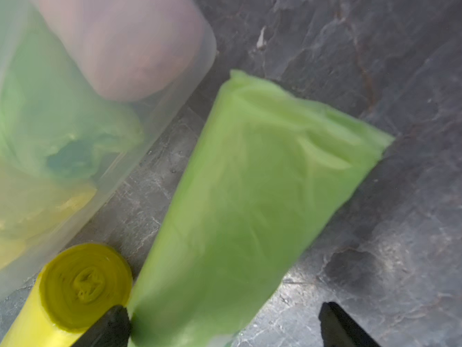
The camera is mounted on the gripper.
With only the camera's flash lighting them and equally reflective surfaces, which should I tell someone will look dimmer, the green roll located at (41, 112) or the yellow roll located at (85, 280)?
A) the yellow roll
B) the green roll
A
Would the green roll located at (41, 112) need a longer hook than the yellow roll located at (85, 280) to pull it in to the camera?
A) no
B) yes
A
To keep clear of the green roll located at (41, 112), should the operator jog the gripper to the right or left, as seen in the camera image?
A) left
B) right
B
